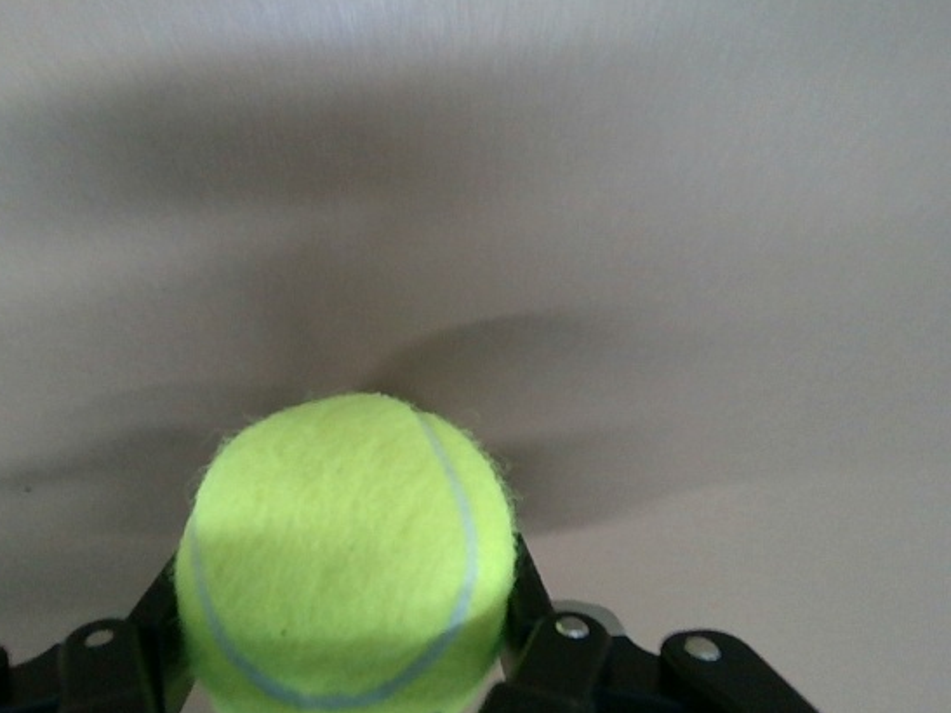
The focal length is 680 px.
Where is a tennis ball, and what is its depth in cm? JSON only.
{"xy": [346, 559], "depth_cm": 11.9}
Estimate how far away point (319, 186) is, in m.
0.158
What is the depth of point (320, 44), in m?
0.147
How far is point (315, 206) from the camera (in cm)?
15.9
